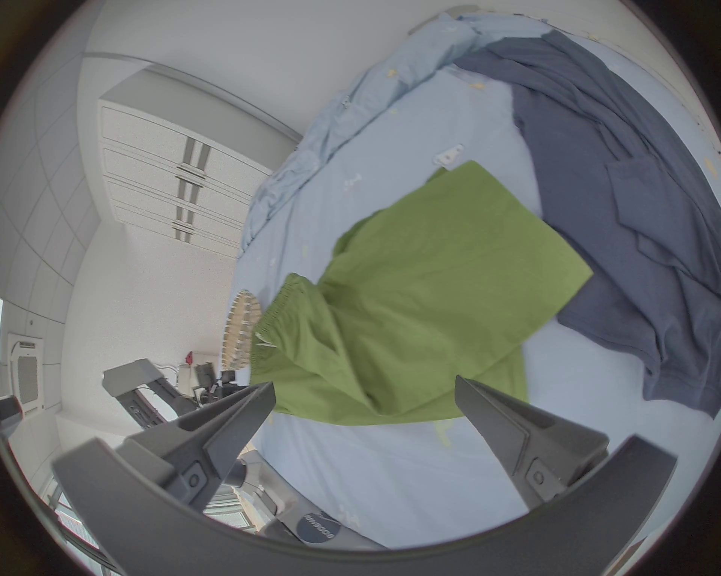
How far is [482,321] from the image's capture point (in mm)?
160

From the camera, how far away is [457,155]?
9.12 inches

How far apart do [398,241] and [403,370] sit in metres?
0.15

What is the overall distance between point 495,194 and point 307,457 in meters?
0.49

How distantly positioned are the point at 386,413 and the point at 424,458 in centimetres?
7.0

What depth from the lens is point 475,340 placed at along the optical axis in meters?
0.16

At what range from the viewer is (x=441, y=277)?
0.20 metres

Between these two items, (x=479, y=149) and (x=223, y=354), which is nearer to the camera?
(x=479, y=149)

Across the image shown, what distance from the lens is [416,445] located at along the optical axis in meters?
0.17

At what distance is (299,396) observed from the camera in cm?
28.2

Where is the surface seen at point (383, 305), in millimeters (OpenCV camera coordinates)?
(29, 21, 233)

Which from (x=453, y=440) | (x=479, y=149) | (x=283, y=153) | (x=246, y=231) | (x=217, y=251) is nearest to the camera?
(x=453, y=440)

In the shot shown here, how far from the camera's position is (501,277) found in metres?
0.16

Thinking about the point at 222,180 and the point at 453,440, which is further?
the point at 222,180

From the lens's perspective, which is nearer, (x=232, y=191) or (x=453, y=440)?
(x=453, y=440)

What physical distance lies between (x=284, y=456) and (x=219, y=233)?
6.973 feet

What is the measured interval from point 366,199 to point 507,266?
0.913 feet

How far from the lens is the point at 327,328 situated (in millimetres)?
248

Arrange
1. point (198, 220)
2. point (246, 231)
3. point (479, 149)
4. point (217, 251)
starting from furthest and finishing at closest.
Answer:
point (217, 251) > point (198, 220) > point (246, 231) > point (479, 149)

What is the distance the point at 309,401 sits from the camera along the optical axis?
0.27 metres

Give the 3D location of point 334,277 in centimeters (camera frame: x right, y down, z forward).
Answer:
(-3.9, -1.8, 30.0)

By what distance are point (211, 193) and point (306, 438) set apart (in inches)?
69.94

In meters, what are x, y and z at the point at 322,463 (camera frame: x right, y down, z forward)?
(-0.063, 0.292, 0.254)
